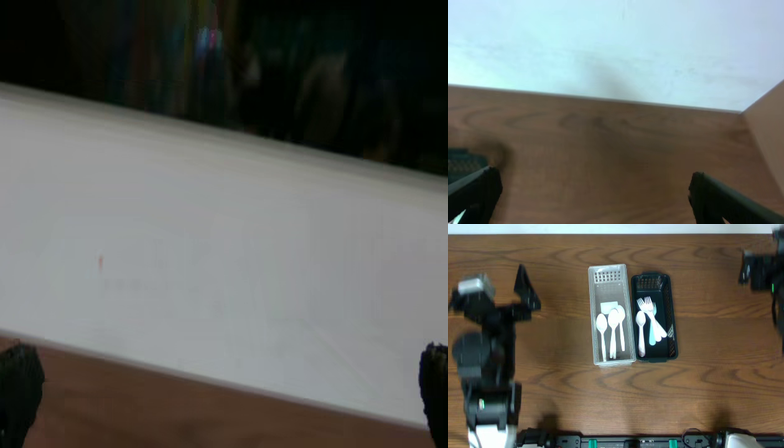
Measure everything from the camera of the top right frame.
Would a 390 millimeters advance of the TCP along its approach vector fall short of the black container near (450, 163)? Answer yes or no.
no
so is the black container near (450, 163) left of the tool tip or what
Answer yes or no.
yes
